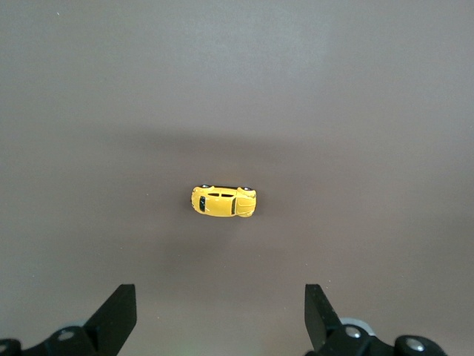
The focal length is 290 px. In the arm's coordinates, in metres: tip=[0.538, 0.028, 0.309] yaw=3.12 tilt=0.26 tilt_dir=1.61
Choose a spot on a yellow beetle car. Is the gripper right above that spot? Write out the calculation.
Yellow beetle car: at (223, 202)
Spot straight below the gripper: (229, 152)
Error right in the picture ≈ -0.011 m
Error up in the picture ≈ -0.068 m
Picture right, in the arm's axes = (cos(yaw), sin(yaw)) = (cos(3.12), sin(3.12)) = (-1.000, 0.022)
Picture up, in the arm's axes = (-sin(yaw), cos(yaw)) = (-0.022, -1.000)
Move = error right × picture right + error up × picture up = -0.011 × (-1.000, 0.022) + (-0.068) × (-0.022, -1.000) = (0.012, 0.068) m
Target = tip + move = (0.538, 0.028) + (0.012, 0.068) = (0.550, 0.096) m
Length of the move = √(0.012² + 0.068²) = 0.069 m
Lined up (within 0.02 m)? 0.069 ≥ 0.02, so no
